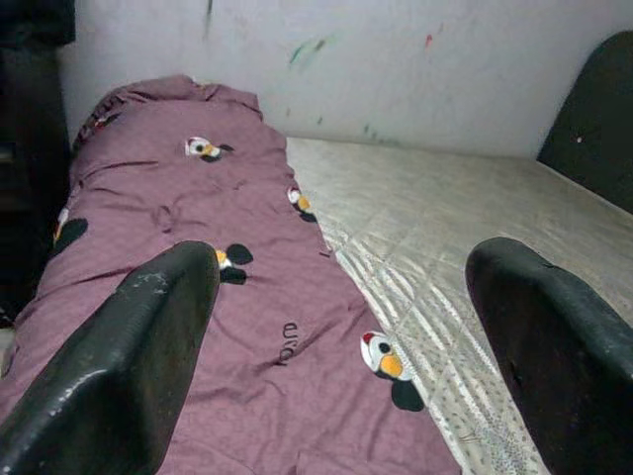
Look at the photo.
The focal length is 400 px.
(1) Need to know the nearer one: the spot at (570, 406) or the spot at (27, 33).
Solution: The spot at (570, 406) sits closer.
(2) Need to know the nearer one: the spot at (130, 315) or the spot at (347, 245).
Solution: The spot at (130, 315) sits closer.
(3) Need to know the nearer one: the spot at (541, 441) or the spot at (350, 200).
Solution: The spot at (541, 441) sits closer.
(4) what is distance of the spot at (233, 127) to the camera
Solution: 114.6 cm.
